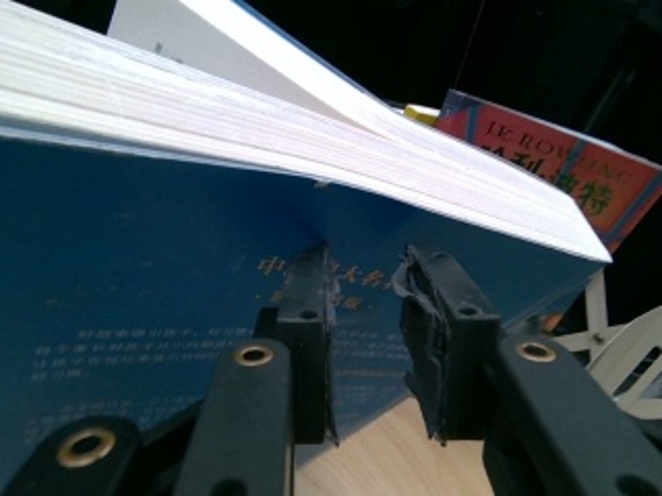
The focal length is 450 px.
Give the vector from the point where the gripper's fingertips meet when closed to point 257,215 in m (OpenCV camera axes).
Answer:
(-0.026, -0.014, -0.005)

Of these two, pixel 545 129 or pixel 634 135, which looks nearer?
pixel 545 129

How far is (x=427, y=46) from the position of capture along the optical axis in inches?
56.66

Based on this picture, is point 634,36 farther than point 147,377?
Yes

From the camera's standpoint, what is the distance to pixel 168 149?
0.07 m

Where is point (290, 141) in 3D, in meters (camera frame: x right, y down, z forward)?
(-0.008, -0.022, 0.094)

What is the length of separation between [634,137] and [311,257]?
202.6 cm

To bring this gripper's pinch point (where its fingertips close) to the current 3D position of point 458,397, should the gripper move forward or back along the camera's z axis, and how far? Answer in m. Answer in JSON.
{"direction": "back", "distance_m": 0.037}

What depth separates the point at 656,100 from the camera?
5.430 ft

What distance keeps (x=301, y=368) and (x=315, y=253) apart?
3.4 cm

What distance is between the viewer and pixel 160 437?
0.06 meters

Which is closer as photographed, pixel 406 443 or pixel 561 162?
pixel 561 162

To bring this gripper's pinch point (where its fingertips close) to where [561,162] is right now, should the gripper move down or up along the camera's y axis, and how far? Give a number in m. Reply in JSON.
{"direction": "up", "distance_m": 0.066}

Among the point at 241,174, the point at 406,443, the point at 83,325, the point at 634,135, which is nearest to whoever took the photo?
the point at 241,174

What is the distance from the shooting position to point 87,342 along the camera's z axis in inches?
4.33

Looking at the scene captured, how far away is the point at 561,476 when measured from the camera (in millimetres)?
48

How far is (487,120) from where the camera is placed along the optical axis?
29.2 centimetres

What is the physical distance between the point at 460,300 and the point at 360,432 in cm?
29.0

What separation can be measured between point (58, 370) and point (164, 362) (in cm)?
2.6

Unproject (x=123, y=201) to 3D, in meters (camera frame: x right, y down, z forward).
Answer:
(-0.042, -0.009, 0.091)

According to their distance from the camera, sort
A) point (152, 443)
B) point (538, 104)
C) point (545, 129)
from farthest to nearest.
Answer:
1. point (538, 104)
2. point (545, 129)
3. point (152, 443)

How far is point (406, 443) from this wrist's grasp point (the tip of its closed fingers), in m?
0.28

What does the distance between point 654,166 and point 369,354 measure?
268mm

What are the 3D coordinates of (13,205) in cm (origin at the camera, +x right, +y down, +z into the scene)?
(-5.8, -0.8, 8.1)

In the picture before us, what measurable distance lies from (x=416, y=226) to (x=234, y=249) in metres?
0.05

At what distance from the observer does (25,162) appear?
0.214 feet

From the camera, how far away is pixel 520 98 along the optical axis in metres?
1.54
